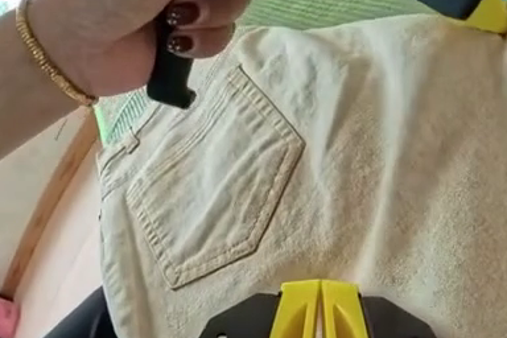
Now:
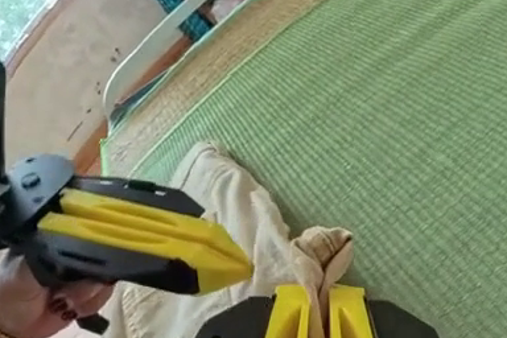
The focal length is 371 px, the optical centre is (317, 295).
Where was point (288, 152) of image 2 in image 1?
[311, 14]
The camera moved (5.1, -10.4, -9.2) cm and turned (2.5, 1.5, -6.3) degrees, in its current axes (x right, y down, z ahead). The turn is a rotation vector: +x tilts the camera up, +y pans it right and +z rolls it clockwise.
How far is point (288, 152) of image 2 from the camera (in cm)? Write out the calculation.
In image 1: (311, 14)
Lens distortion: too large to triangulate
Depth ≈ 42.3 cm
